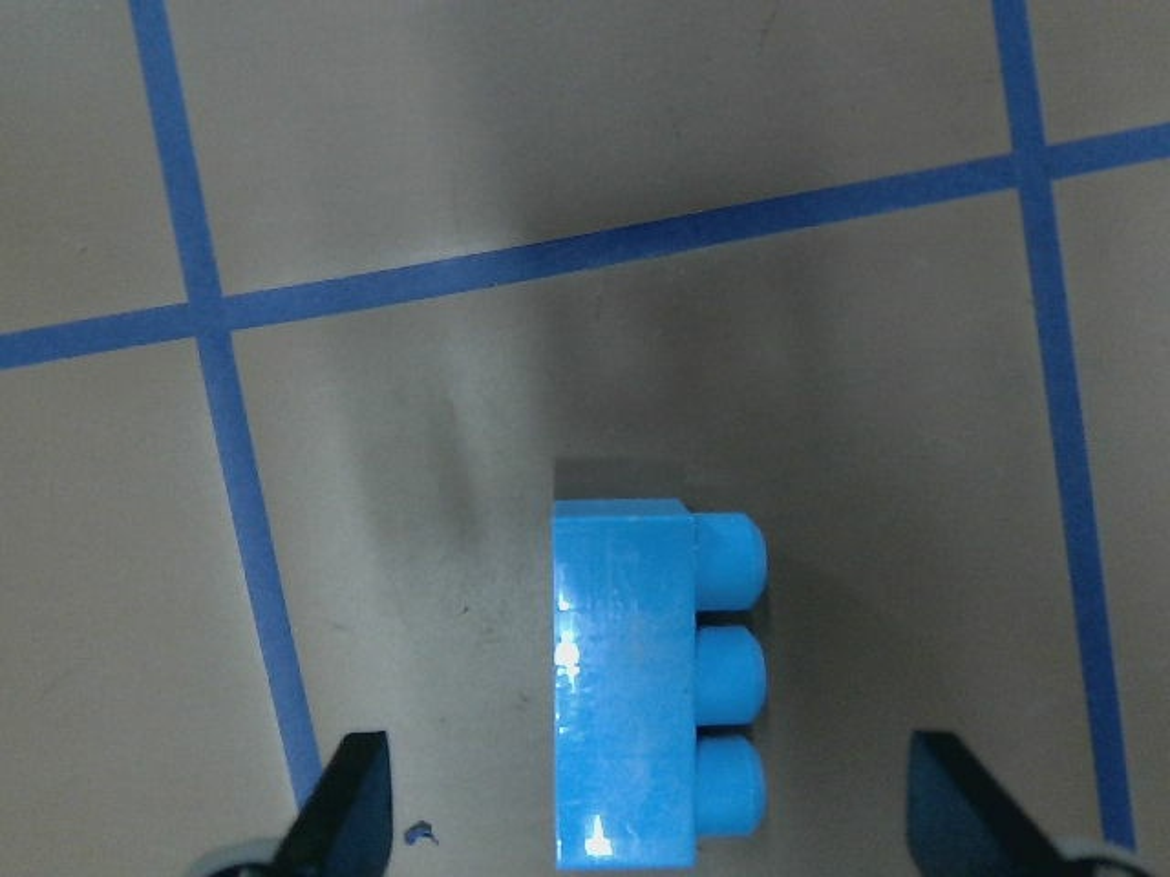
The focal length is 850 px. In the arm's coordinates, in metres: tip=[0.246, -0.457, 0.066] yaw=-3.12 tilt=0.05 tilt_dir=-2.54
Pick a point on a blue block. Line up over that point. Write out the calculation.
Blue block: at (631, 702)
Where the gripper would land: (636, 673)
Gap right in the picture ≈ -0.001 m
Gap up in the picture ≈ -0.007 m
Picture right, in the arm's axes = (cos(yaw), sin(yaw)) = (cos(-3.12), sin(-3.12)) = (-1.000, -0.022)
Picture up, in the arm's axes = (-sin(yaw), cos(yaw)) = (0.022, -1.000)
Move = gap right × picture right + gap up × picture up = -0.001 × (-1.000, -0.022) + (-0.007) × (0.022, -1.000) = (0.001, 0.007) m
Target = tip + move = (0.246, -0.457) + (0.001, 0.007) = (0.247, -0.450) m
Distance to move = √(0.001² + 0.007²) = 0.007 m
Already lined up (within 0.02 m)? 0.007 < 0.02, so yes
